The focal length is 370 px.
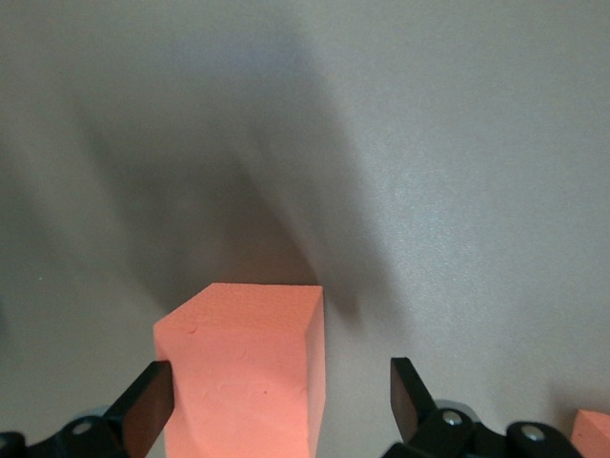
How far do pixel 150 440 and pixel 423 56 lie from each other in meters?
0.193

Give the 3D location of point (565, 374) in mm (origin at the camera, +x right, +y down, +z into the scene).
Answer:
(133, 74, 187)

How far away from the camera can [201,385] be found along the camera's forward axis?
0.139 meters

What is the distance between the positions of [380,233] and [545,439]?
107 mm

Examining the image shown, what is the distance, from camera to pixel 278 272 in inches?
7.49

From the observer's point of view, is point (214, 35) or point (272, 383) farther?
point (214, 35)

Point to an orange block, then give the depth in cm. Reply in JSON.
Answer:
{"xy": [243, 366], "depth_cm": 13.6}

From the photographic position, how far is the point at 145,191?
0.189 m

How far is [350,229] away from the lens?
184mm

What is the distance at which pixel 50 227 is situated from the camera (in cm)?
19.6

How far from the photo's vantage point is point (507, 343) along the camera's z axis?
0.614 ft

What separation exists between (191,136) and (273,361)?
0.116m

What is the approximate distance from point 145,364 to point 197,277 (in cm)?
6.0

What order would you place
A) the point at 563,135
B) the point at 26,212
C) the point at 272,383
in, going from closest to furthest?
1. the point at 272,383
2. the point at 563,135
3. the point at 26,212

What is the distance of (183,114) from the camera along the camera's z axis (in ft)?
0.598

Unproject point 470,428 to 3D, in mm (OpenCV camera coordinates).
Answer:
(45, 54, 100)

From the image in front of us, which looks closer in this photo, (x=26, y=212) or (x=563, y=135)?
(x=563, y=135)

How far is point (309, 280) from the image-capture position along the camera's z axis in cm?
19.0
